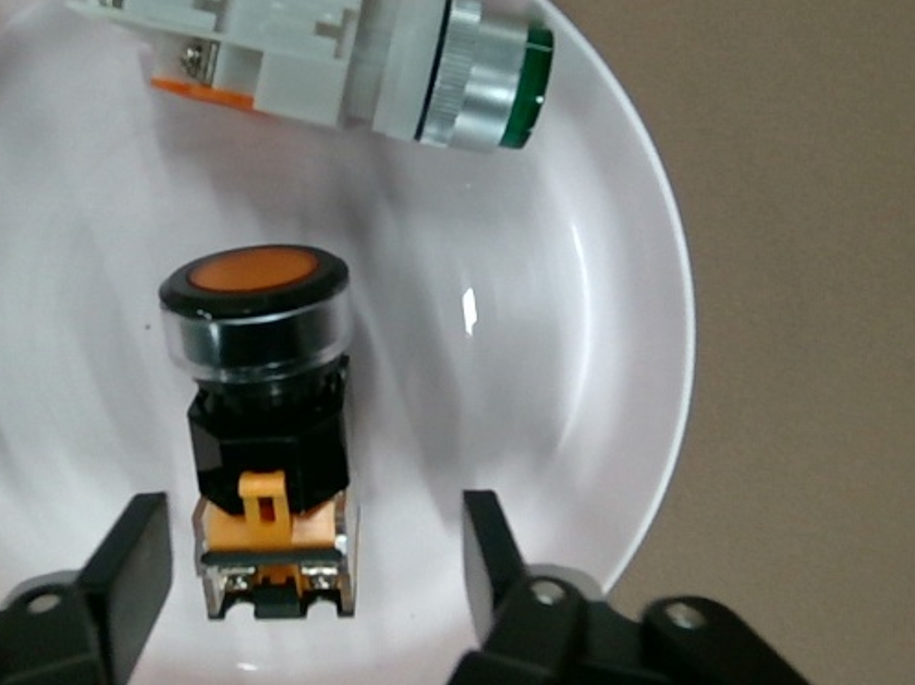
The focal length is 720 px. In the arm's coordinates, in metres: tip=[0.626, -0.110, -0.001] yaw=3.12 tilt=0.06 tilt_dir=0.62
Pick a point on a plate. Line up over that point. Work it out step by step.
Plate: pixel (8, 194)
Going straight down, the gripper lands at: (314, 520)
Error right in the image ≈ -0.067 m
Error up in the image ≈ 0.076 m
Image right, in the arm's axes = (cos(yaw), sin(yaw)) = (cos(3.12), sin(3.12)) = (-1.000, 0.022)
Image up, in the arm's axes = (-sin(yaw), cos(yaw)) = (-0.022, -1.000)
Move = error right · image right + error up · image up = -0.067 · (-1.000, 0.022) + 0.076 · (-0.022, -1.000) = (0.065, -0.077) m
New position = tip + move = (0.626, -0.110) + (0.065, -0.077) = (0.691, -0.187) m
Distance to move = √(0.065² + (-0.077)²) = 0.101 m
Lined up before moving (within 0.02 m)? 0.101 ≥ 0.02, so no
